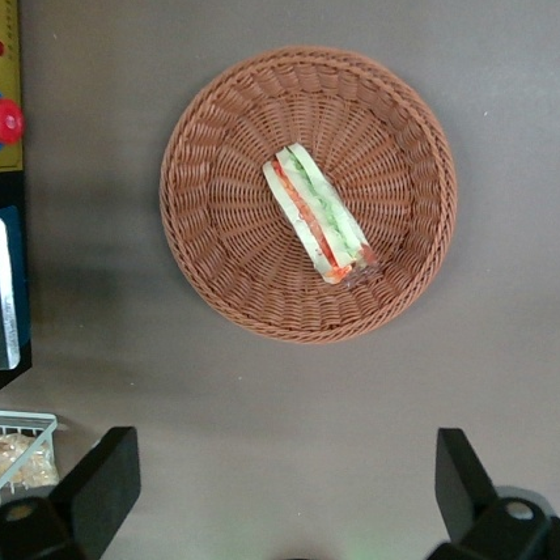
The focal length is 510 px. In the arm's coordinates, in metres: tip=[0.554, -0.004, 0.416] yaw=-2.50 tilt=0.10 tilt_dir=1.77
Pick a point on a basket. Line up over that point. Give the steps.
Basket: at (210, 254)
Spot straight below the gripper: (327, 248)
Offset right in the picture ≈ -0.130 m
Offset up in the picture ≈ -0.025 m
Picture right, in the arm's axes = (cos(yaw), sin(yaw)) = (cos(-2.50), sin(-2.50)) = (-0.801, -0.598)
Picture up, in the arm's axes = (-sin(yaw), cos(yaw)) = (0.598, -0.801)
Move = offset right × picture right + offset up × picture up = -0.130 × (-0.801, -0.598) + (-0.025) × (0.598, -0.801) = (0.089, 0.098) m
Goal = tip + move = (0.554, -0.004) + (0.089, 0.098) = (0.643, 0.094) m
Length of the move = √(0.089² + 0.098²) = 0.132 m
Lined up already (within 0.02 m)? 0.132 ≥ 0.02, so no
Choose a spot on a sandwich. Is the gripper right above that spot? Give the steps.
Sandwich: at (319, 212)
Spot straight below the gripper: (327, 248)
Offset right in the picture ≈ -0.008 m
Offset up in the picture ≈ 0.028 m
Picture right, in the arm's axes = (cos(yaw), sin(yaw)) = (cos(-2.50), sin(-2.50)) = (-0.801, -0.598)
Picture up, in the arm's axes = (-sin(yaw), cos(yaw)) = (0.598, -0.801)
Move = offset right × picture right + offset up × picture up = -0.008 × (-0.801, -0.598) + 0.028 × (0.598, -0.801) = (0.023, -0.018) m
Goal = tip + move = (0.554, -0.004) + (0.023, -0.018) = (0.577, -0.022) m
Length of the move = √(0.023² + (-0.018)²) = 0.029 m
Lined up (within 0.02 m)? 0.029 ≥ 0.02, so no
